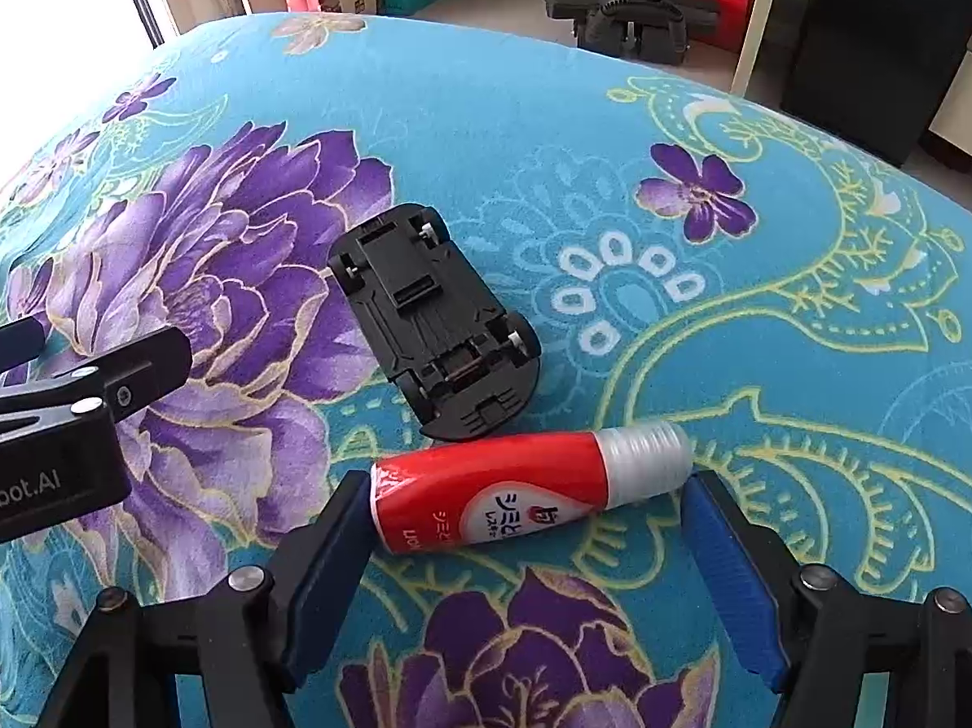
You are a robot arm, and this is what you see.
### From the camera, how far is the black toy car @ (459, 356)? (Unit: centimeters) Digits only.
11.9

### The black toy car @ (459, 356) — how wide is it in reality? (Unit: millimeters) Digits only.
33

